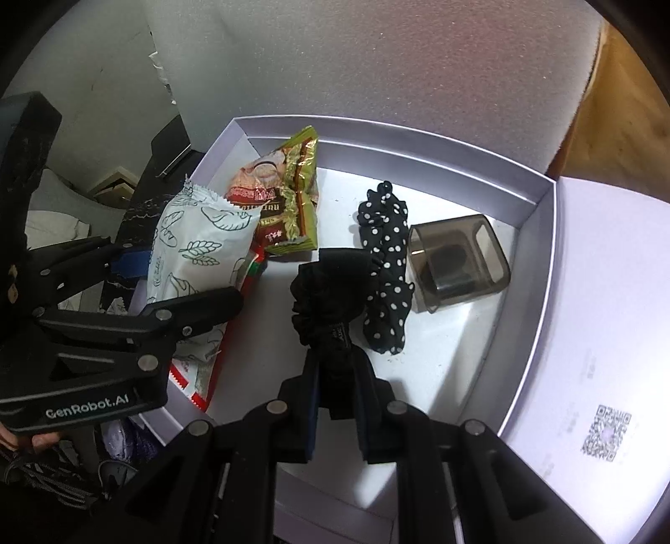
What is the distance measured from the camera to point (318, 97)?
129mm

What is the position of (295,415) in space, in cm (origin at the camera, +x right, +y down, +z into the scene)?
(-1.2, 4.0, 7.5)

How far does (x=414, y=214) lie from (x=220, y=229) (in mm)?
122

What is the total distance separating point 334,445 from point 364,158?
19.0 cm

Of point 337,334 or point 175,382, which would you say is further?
point 175,382

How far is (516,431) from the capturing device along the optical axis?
0.228ft

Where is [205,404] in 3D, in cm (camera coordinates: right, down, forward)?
(-10.0, 9.1, 17.0)

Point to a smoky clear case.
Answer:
(456, 264)

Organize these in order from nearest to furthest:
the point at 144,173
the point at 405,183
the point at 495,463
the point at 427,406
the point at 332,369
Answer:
the point at 495,463 → the point at 332,369 → the point at 427,406 → the point at 405,183 → the point at 144,173

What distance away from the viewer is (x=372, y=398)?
0.268 ft

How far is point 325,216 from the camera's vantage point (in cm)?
18.0

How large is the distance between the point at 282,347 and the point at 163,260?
93 millimetres

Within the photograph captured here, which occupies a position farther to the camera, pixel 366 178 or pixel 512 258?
pixel 366 178

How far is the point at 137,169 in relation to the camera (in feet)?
1.850

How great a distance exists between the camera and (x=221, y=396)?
17.0 cm

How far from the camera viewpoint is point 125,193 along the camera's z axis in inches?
25.68

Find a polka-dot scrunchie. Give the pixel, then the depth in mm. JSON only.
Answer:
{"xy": [385, 268], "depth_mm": 139}

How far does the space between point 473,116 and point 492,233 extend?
0.214 feet

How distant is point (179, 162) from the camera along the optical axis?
26.2 cm

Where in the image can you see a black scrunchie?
(327, 293)

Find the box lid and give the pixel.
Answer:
(594,335)
